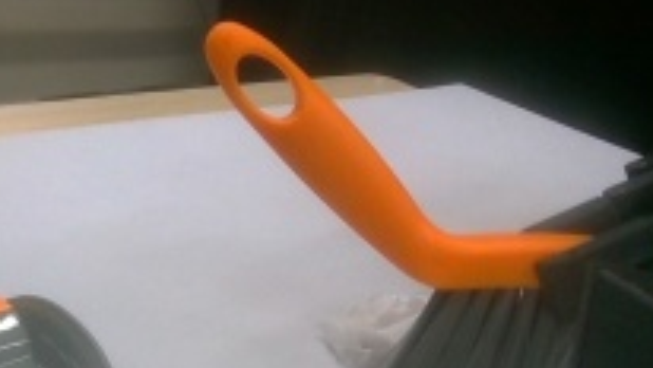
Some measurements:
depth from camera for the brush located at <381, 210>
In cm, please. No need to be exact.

24 cm

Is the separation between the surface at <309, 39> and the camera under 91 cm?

no

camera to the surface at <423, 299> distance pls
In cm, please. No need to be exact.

34 cm

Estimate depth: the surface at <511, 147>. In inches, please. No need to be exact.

23 in

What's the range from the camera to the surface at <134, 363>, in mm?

248 mm

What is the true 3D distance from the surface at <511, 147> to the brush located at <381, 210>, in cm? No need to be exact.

38 cm

